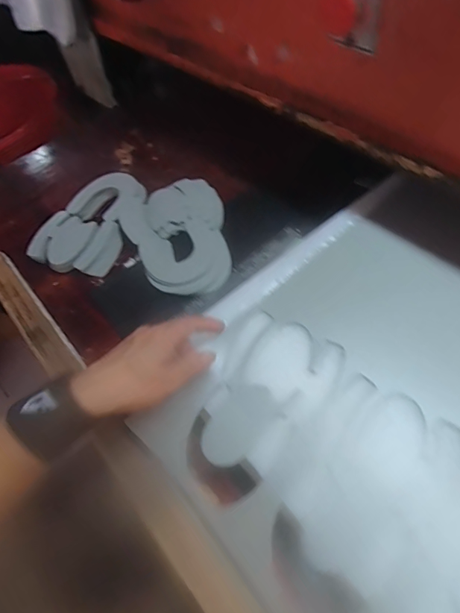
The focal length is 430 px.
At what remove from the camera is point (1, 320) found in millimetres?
1283

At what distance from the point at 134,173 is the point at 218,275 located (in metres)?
0.29

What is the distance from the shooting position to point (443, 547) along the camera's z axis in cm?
29.3

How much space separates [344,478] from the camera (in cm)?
33.4

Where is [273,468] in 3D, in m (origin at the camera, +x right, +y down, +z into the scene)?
(0.036, 0.135, 0.352)

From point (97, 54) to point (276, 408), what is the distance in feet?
2.48

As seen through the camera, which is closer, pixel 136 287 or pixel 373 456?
pixel 373 456

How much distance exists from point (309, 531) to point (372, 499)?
0.05 metres

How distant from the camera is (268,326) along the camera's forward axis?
0.43 m

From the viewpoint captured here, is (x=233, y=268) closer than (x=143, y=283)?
Yes

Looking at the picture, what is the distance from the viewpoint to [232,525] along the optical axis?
33.8 cm

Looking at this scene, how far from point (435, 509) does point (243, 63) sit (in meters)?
0.54

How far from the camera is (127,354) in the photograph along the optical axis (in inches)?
13.82

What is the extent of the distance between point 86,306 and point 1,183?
0.35m

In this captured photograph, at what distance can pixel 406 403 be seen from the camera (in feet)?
1.19

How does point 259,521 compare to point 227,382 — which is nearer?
point 259,521

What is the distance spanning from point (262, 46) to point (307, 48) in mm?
68

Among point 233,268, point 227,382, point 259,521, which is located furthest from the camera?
point 233,268

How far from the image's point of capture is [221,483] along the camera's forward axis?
1.165 feet

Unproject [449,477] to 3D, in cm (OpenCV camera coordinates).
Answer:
(16.8, 13.1, 31.8)

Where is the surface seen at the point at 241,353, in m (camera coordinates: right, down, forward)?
(0.012, 0.046, 0.417)

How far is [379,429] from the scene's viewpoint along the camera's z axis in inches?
13.84

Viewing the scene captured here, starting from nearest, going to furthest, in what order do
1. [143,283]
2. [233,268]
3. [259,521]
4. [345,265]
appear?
[259,521] → [345,265] → [233,268] → [143,283]
